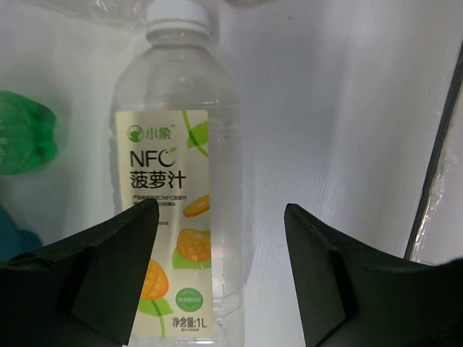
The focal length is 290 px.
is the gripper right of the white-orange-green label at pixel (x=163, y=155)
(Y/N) Y
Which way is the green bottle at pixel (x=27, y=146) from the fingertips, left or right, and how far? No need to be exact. Left by 135 millimeters
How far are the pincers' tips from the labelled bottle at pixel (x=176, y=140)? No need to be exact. 43 millimeters
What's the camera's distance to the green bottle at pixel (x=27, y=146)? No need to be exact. 193 millimeters
